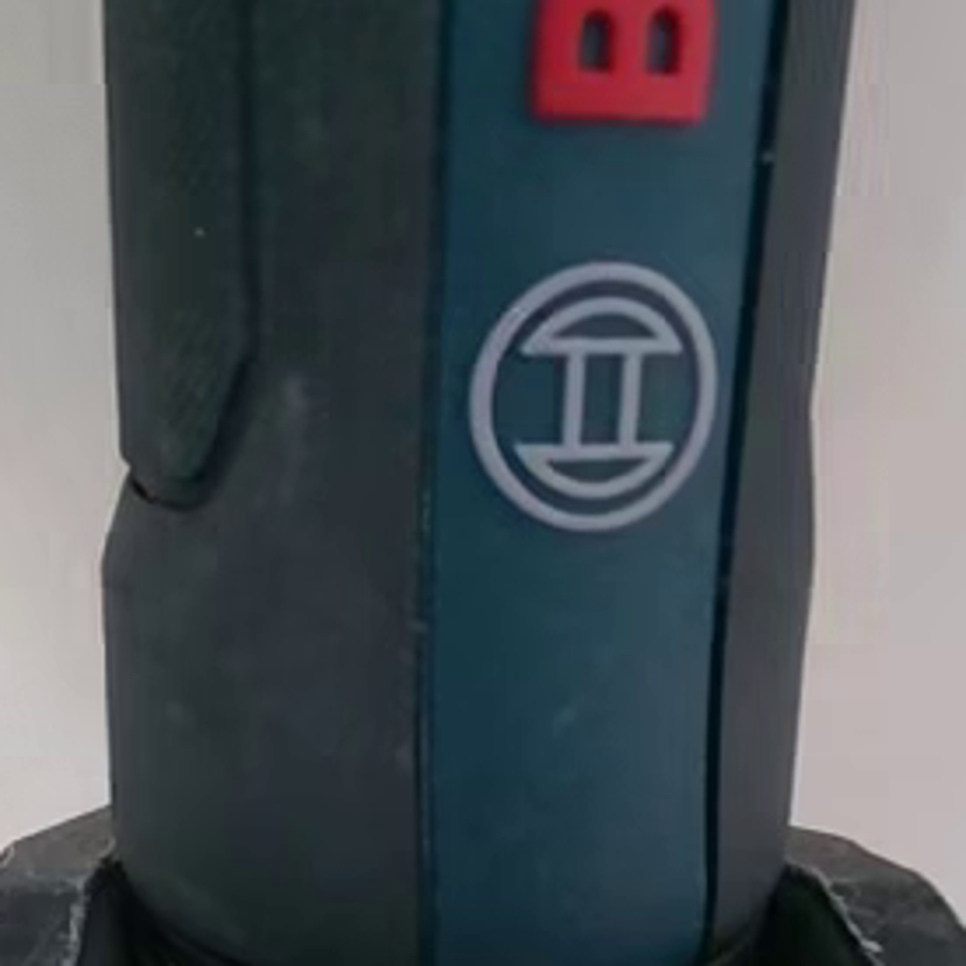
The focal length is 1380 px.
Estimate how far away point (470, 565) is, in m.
0.06
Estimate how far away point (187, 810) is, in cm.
7.1
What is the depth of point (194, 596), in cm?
6.7
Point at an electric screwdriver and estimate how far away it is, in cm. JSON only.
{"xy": [474, 131], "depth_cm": 5.8}
